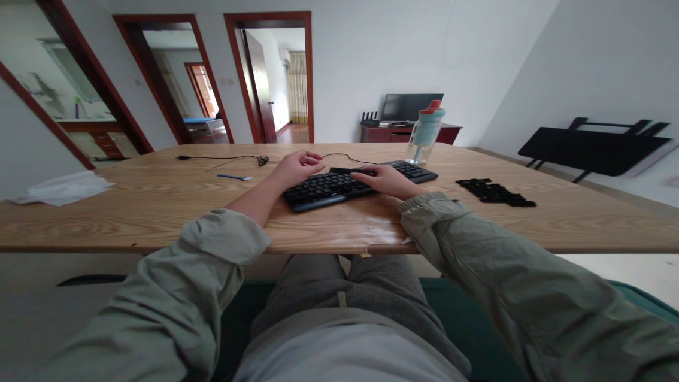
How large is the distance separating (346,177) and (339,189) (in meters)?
0.064

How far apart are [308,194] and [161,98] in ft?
10.434

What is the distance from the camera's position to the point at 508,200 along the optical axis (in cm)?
45.0

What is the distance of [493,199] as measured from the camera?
0.454m

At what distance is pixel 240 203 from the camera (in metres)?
0.281

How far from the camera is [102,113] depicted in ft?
6.109

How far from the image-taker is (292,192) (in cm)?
39.8

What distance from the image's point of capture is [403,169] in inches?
21.70

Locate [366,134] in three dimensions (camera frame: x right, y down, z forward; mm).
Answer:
(336, -961, 2372)

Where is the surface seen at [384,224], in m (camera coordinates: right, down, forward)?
(0.077, 0.078, 0.350)

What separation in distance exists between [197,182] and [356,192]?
42.3 centimetres

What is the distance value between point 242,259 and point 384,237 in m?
0.217

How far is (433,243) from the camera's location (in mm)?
292

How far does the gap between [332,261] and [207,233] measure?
0.510m

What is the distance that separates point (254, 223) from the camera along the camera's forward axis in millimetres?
243

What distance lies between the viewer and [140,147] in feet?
6.638

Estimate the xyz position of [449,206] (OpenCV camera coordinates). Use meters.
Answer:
(0.158, 0.030, 0.298)
